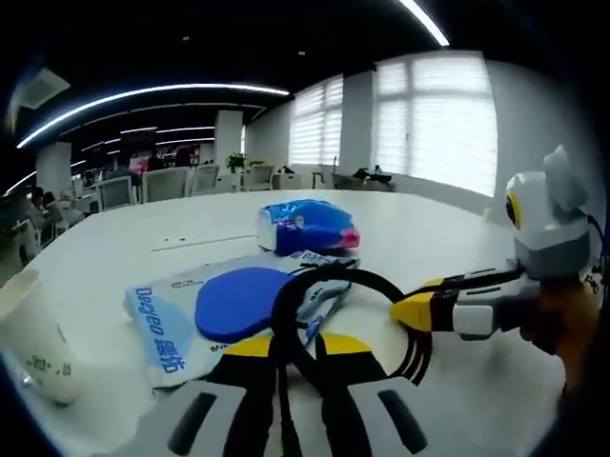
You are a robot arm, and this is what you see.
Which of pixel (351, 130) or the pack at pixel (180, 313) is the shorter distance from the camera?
The pack at pixel (180, 313), it seems.
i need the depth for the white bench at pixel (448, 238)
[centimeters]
Somewhere near 43.9 cm.
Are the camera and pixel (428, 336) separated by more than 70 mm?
Yes.
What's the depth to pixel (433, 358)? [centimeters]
About 11.8 cm.
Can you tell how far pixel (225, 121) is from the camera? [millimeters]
That's 4963 mm.
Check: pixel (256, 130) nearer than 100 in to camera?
No.
